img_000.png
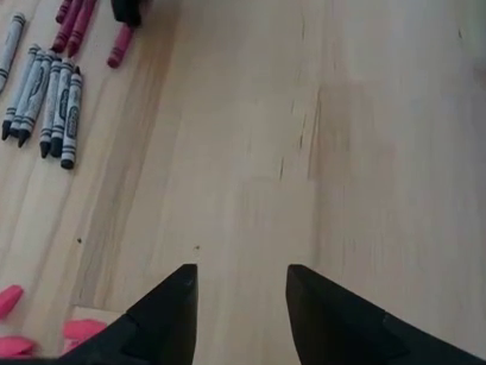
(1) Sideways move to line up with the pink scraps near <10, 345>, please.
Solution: Left 5.0 in.
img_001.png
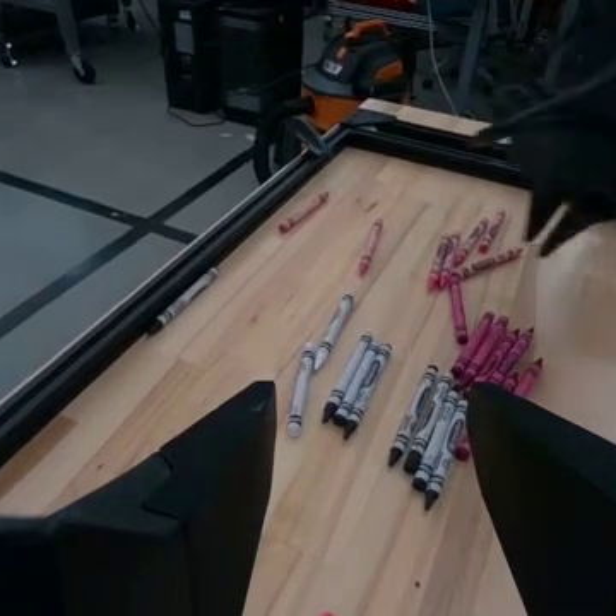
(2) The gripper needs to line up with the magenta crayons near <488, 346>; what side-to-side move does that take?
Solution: Right 4.2 in.
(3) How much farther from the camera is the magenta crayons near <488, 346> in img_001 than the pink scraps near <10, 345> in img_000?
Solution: 7.9 in.
